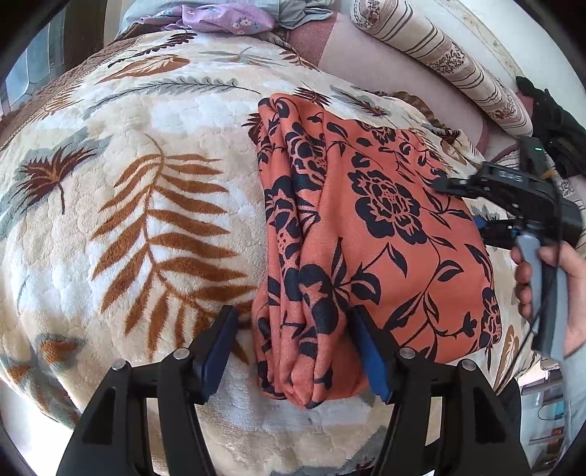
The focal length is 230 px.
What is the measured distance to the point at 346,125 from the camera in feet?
0.605

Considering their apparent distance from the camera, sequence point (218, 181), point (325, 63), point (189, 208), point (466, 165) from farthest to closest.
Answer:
point (466, 165) > point (325, 63) > point (218, 181) > point (189, 208)

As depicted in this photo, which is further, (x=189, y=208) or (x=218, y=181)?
(x=218, y=181)

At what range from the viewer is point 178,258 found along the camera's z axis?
11.7 centimetres

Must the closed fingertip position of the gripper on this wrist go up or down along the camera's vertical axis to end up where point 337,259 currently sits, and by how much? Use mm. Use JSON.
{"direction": "up", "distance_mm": 31}

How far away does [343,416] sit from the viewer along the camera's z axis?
11.4 centimetres

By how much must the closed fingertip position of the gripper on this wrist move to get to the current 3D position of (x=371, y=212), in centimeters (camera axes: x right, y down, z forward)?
(5.0, -6.0, 0.3)

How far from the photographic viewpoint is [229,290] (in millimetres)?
122

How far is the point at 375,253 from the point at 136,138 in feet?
0.692

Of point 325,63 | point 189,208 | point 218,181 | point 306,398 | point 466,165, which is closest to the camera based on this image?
point 306,398

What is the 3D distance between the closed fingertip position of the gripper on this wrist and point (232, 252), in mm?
50

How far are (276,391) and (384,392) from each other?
0.055 m

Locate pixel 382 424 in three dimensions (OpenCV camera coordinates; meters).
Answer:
(0.066, 0.126, 0.118)

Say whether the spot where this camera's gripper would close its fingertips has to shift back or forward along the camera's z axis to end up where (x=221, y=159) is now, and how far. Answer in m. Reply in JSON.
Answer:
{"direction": "forward", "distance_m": 0.039}

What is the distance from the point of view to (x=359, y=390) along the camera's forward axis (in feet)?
0.298

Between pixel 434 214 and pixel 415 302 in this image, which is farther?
pixel 434 214

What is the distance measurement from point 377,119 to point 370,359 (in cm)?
41.3

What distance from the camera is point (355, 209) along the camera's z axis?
5.06 inches

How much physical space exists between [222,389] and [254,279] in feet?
0.218

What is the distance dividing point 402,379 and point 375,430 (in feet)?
0.337

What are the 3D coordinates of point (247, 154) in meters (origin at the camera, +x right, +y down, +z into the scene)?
(-0.040, -0.087, 0.184)

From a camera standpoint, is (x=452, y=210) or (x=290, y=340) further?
(x=452, y=210)

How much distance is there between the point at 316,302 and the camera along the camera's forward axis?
0.090 m

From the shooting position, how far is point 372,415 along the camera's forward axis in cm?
11.9

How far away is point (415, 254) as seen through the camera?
13.2 cm

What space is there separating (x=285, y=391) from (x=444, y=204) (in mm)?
210

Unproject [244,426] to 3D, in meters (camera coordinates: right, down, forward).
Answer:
(-0.025, 0.093, 0.091)
